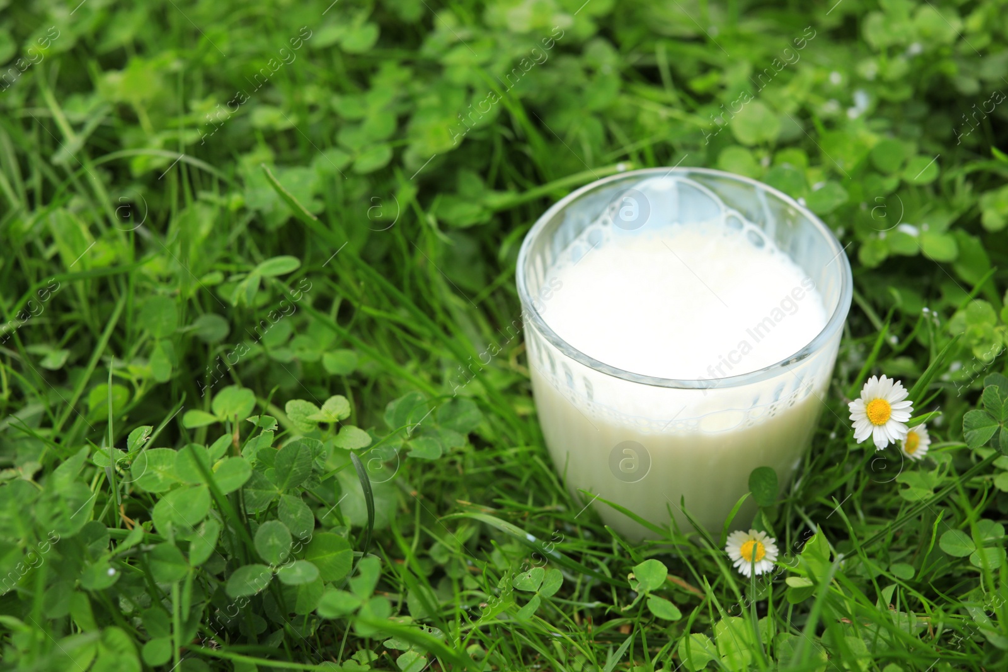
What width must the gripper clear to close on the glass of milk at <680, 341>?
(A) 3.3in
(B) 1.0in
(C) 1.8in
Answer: (A) 3.3in
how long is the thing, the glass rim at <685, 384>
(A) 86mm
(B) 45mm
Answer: (A) 86mm
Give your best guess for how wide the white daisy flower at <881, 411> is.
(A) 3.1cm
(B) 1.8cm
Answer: (B) 1.8cm
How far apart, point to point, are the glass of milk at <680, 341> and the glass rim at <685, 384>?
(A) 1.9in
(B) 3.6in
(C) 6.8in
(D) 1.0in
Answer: (D) 1.0in
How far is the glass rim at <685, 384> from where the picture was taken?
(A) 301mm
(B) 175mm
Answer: (A) 301mm
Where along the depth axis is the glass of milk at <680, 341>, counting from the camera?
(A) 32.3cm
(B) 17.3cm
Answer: (A) 32.3cm
